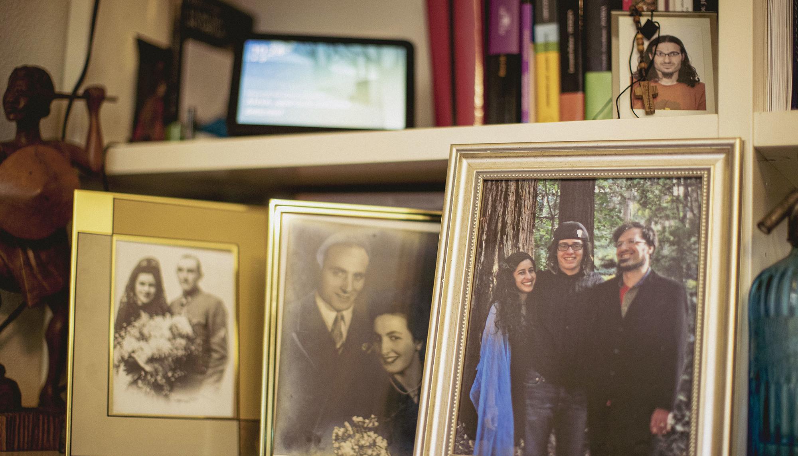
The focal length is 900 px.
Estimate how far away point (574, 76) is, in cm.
78.7
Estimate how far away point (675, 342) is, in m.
0.633
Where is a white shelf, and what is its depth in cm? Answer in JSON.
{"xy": [345, 158], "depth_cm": 78.7}
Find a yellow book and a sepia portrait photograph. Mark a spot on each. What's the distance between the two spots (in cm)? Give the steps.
Yellow book: at (546, 72), depth ≈ 80.1 cm
Sepia portrait photograph: at (172, 328), depth ≈ 78.9 cm
Difference across the image ≈ 40.0 cm
Depth difference = 80.1 − 78.9 = 1.2 cm
Distance = √(difference across the image² + depth difference²) = √(40.0² + 1.2²) = 40.0 cm
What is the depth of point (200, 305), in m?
0.801
